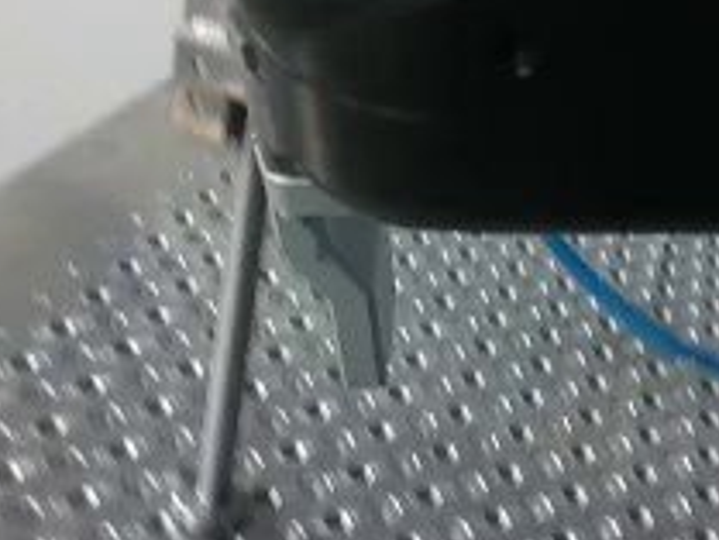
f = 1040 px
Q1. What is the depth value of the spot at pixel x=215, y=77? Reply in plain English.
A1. Looks like 209 millimetres.

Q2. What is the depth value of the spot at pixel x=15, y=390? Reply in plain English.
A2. Looks like 304 millimetres.

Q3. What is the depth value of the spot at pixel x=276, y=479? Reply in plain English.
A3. Looks like 288 millimetres.

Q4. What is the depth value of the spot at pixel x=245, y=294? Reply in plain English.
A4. Looks like 239 millimetres.

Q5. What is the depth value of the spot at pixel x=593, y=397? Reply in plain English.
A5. Looks like 342 millimetres.

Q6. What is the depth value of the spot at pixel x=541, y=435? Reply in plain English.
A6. Looks like 321 millimetres.

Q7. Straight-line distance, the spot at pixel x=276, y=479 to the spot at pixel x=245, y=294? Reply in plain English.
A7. Just about 71 millimetres.

